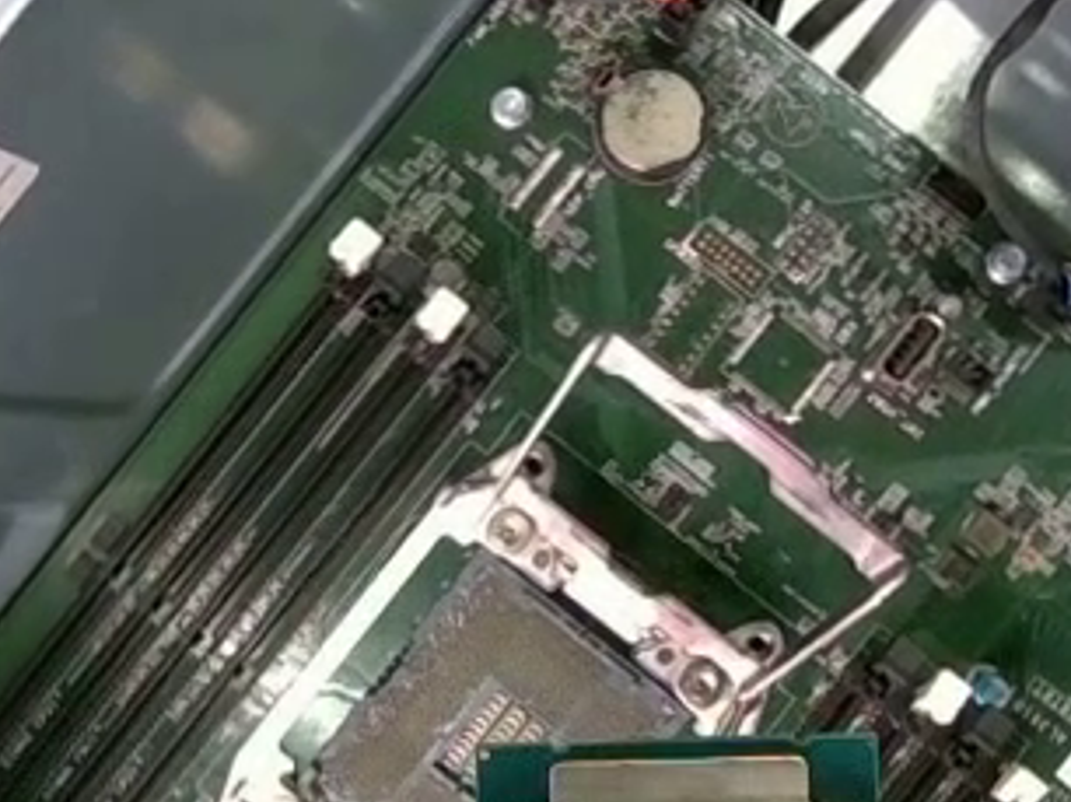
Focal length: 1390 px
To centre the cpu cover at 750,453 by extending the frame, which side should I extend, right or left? right
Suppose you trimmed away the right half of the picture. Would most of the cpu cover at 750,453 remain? no
